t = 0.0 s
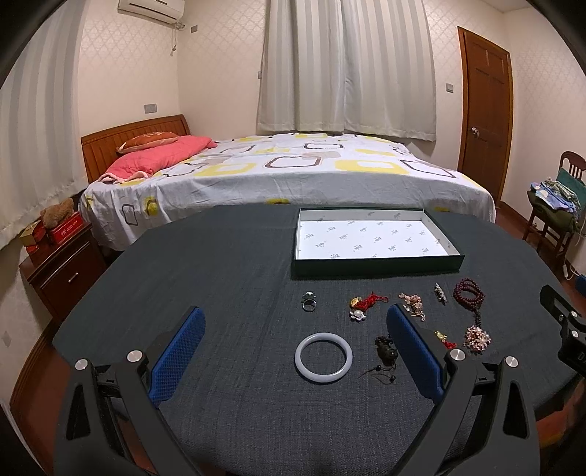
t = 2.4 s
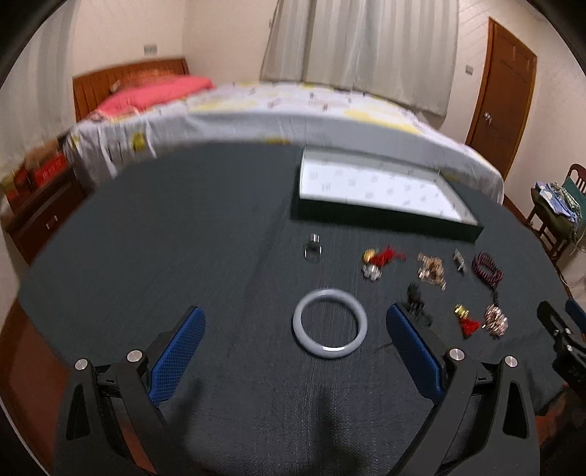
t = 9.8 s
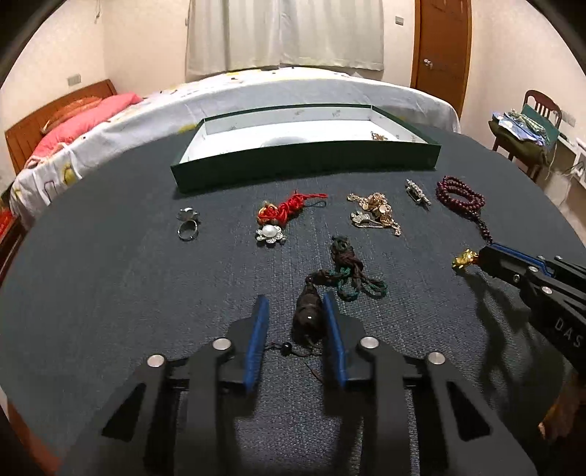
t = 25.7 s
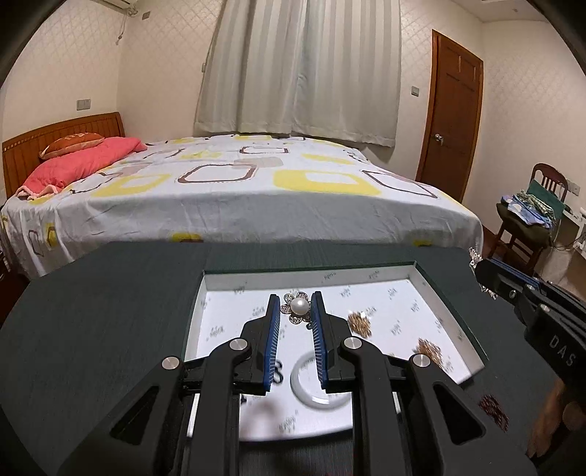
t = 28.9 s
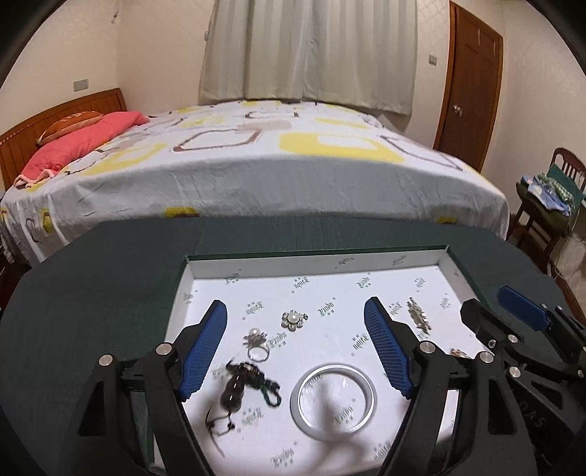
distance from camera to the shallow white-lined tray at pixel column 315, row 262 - 9.6 inches
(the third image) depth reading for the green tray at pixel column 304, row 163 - 8.8 inches
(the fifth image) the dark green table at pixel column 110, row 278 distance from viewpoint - 9.4 inches
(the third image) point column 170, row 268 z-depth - 5.9 inches
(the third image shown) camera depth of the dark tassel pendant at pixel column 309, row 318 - 4.3 inches
